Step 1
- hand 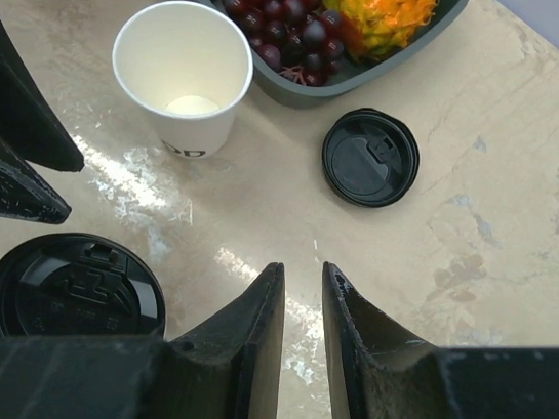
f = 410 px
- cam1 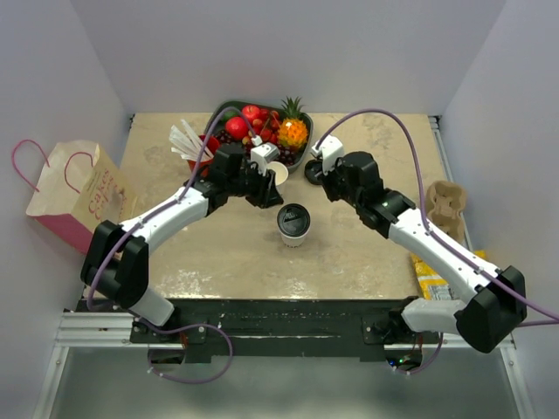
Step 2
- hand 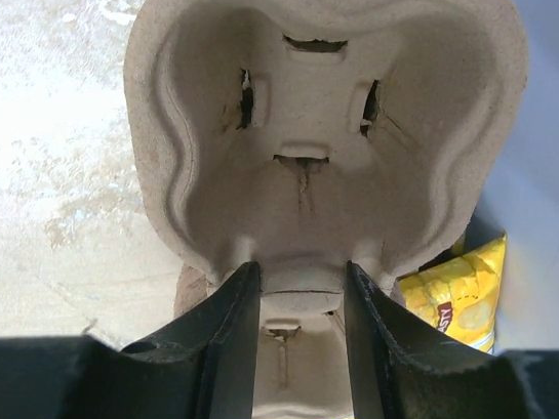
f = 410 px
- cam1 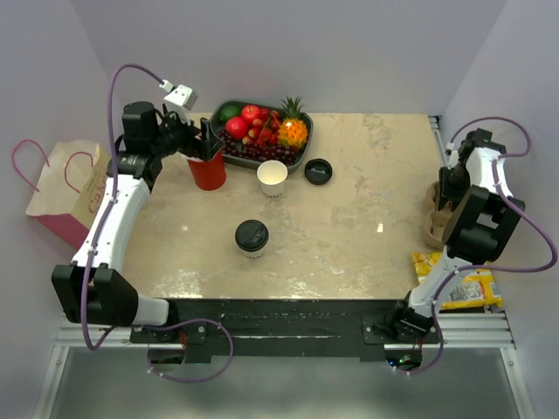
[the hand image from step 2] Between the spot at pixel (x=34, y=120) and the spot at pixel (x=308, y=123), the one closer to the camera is the spot at pixel (x=308, y=123).
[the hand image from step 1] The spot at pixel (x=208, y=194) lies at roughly three hundred sixty-seven millimetres from the camera.
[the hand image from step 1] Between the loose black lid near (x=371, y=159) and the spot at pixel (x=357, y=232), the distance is seventy millimetres.
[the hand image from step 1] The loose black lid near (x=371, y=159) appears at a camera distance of three hundred seventy-nine millimetres.
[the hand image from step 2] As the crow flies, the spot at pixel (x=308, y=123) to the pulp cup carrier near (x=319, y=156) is fourteen millimetres.
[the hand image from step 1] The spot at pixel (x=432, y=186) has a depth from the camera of four hundred one millimetres.
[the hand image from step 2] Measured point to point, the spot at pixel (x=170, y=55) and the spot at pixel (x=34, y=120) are one hundred twenty-four millimetres apart.
